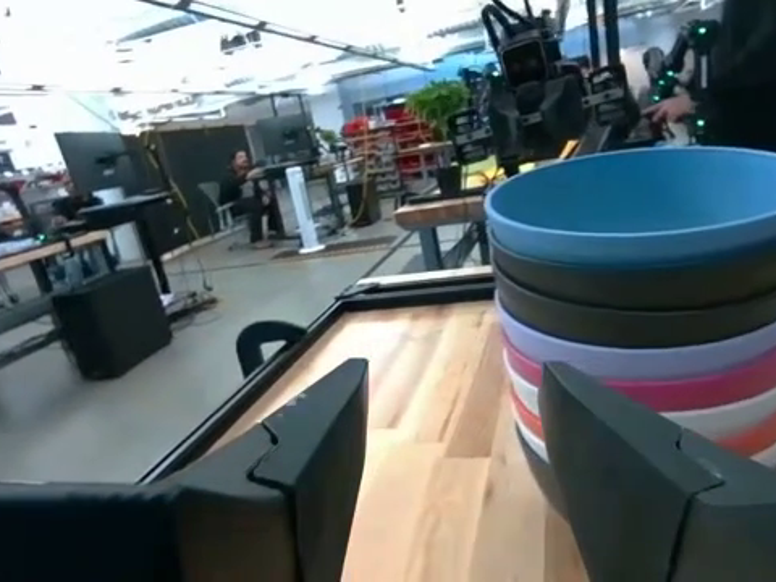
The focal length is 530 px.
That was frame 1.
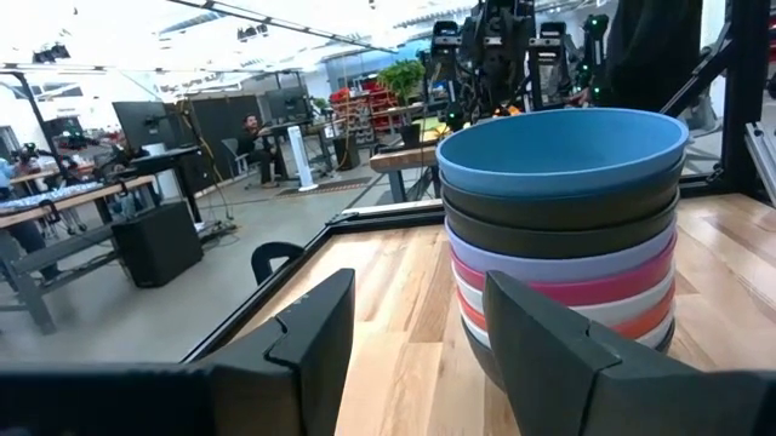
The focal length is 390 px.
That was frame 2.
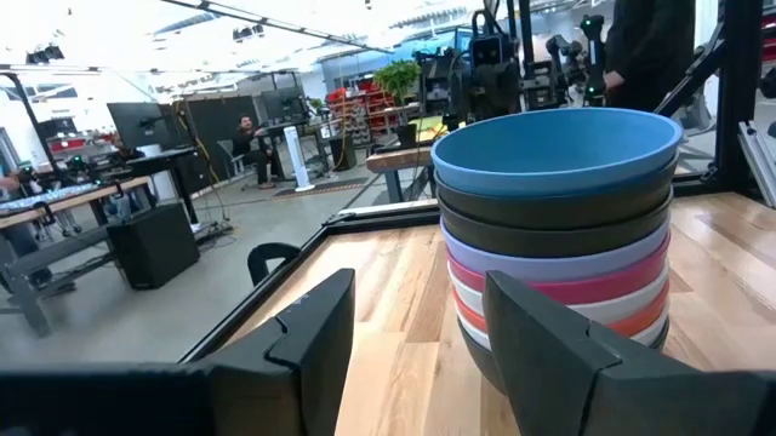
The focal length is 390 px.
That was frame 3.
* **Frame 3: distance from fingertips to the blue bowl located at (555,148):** 25.2cm
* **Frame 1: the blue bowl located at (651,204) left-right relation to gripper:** Right
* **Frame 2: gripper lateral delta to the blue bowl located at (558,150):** 12.4cm to the right
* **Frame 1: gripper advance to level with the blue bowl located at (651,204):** 21.9cm
